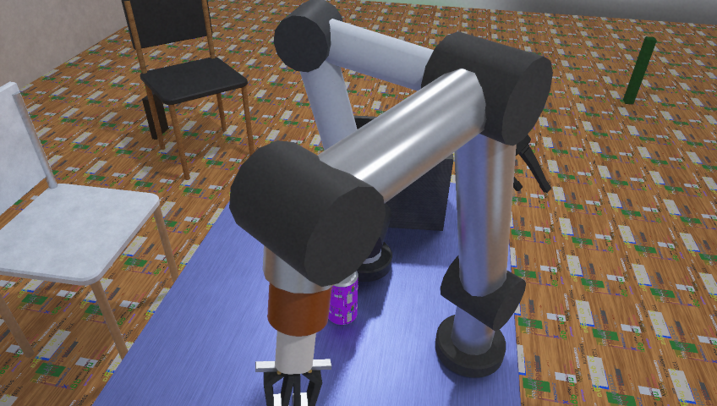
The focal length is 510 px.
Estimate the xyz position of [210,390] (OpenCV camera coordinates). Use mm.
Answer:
(-275, 350, 951)

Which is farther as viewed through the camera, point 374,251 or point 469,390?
point 374,251

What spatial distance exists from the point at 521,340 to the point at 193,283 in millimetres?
1252

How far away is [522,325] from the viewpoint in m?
1.936

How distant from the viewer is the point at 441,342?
1003 millimetres

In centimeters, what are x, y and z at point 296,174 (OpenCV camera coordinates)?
(-5.6, -2.6, 46.2)

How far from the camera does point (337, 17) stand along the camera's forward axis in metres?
0.936

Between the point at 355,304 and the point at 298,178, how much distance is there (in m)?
0.649

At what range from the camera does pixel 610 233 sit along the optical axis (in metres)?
2.388

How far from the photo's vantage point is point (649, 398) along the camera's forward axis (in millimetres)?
1694

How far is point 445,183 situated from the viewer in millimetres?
1249

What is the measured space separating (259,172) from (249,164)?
0.018 metres

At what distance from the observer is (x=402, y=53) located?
0.889 m

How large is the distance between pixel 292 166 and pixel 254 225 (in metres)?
0.066

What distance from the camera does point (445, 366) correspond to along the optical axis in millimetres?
1000

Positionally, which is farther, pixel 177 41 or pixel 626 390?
pixel 177 41
